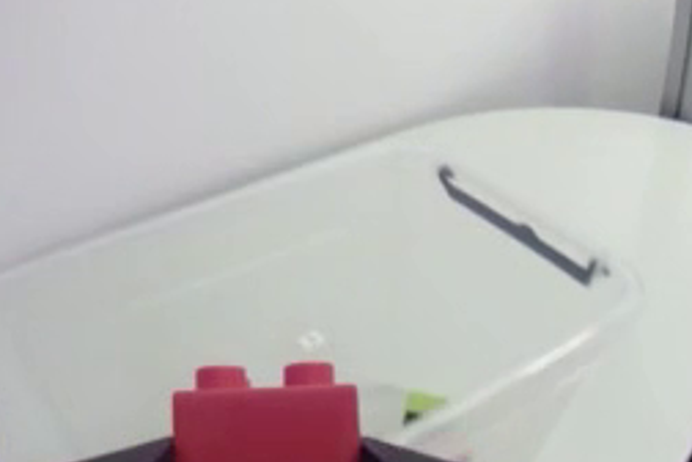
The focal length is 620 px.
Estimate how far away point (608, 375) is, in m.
0.428
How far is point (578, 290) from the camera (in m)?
0.281
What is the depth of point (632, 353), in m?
0.442
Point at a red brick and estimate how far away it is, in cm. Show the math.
Position in the image: (267, 435)
Edges: (171, 436), (358, 427)
Size in the image = √((358 − 171)² + (436 − 427)²) = 187 px
Physical size ≈ 3.2 cm
Distance = focal length × physical size ÷ size in the image = 620 × 3.2 ÷ 187 = 10.6 cm
